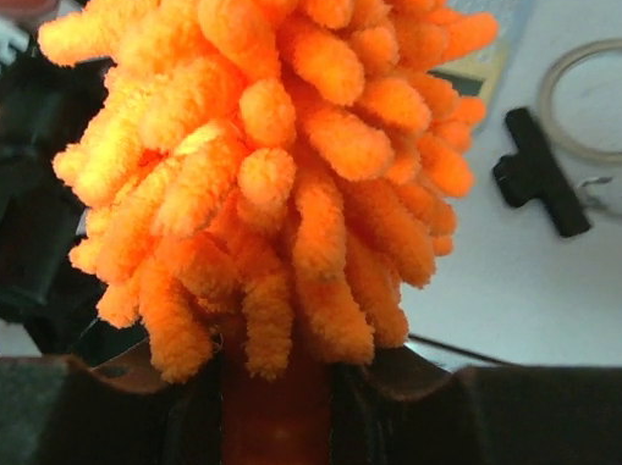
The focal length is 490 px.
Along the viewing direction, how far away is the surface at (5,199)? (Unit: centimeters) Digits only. 19.6
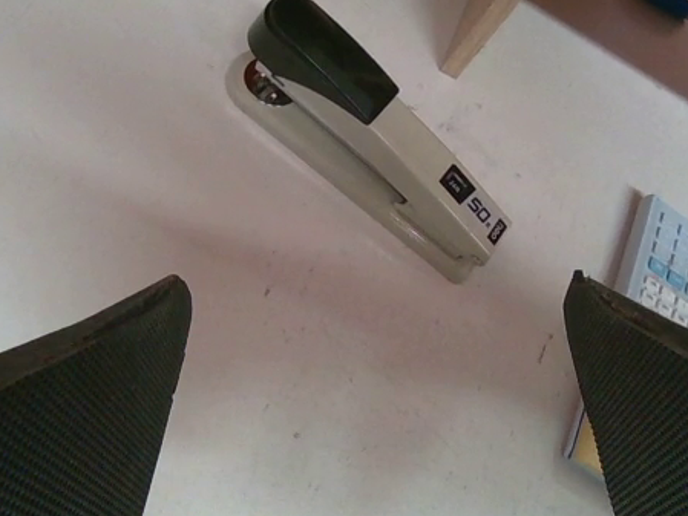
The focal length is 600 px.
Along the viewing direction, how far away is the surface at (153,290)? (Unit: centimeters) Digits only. 13.6
